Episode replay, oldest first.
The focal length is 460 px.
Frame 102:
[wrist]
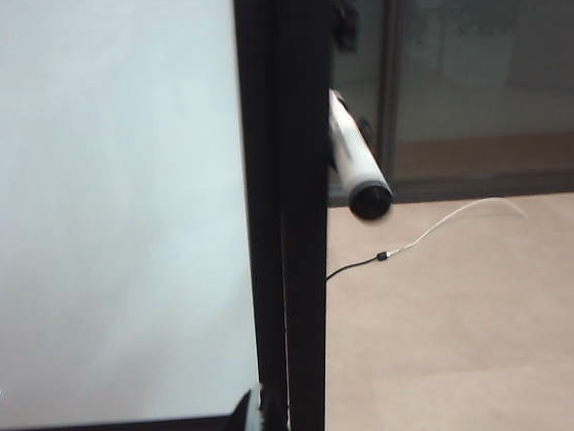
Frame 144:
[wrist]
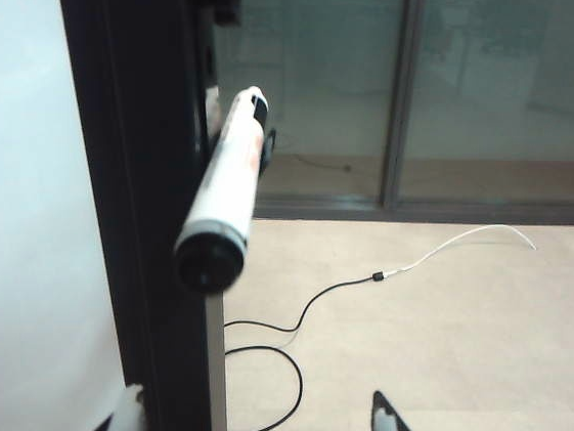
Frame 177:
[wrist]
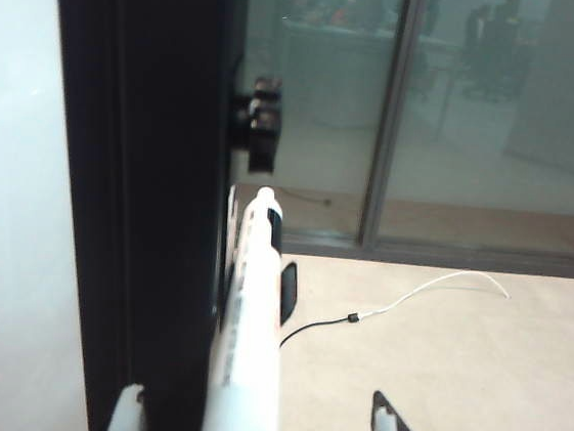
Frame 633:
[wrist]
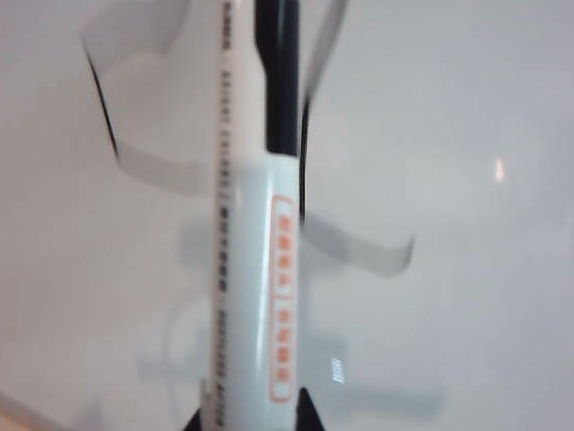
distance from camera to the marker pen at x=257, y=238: 0.080 m
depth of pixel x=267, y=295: 0.080 m
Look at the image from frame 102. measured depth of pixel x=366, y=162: 0.176 m
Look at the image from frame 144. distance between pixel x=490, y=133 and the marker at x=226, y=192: 1.767 m
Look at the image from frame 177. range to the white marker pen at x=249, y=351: 0.108 m
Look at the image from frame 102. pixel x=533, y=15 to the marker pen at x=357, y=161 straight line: 1.763 m
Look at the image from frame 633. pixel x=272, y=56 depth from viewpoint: 0.082 m
